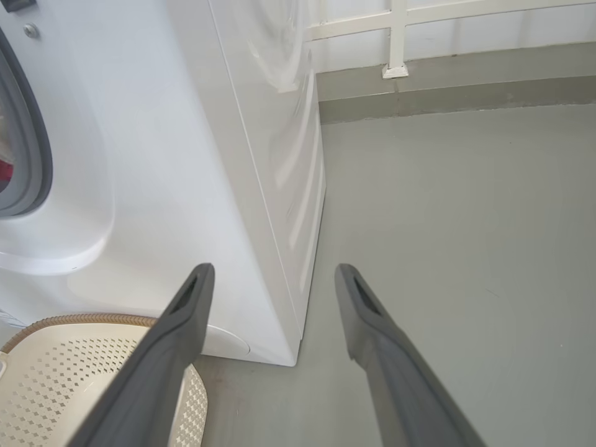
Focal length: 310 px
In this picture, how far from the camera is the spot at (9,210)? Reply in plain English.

The camera is 27.5 cm from the spot at (9,210).

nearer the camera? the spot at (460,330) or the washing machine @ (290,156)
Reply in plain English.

The washing machine @ (290,156).

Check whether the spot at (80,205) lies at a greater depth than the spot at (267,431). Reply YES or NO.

NO

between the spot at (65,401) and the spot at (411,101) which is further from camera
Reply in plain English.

My answer is the spot at (411,101).

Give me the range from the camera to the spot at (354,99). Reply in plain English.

The camera is 80.0 cm from the spot at (354,99).

